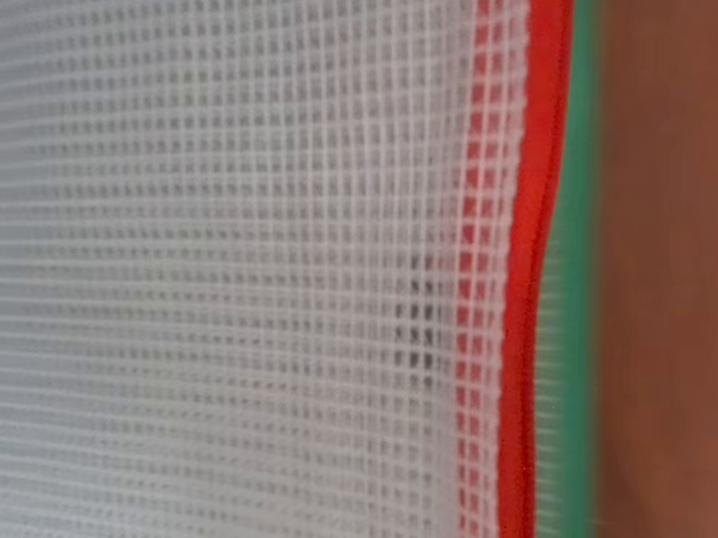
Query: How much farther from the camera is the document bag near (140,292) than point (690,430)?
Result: Around 0.8 in.
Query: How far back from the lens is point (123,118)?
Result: Around 5.1 in.
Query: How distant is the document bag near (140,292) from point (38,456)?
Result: Around 1.4 in.
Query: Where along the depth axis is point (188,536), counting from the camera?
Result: Around 4.7 in.
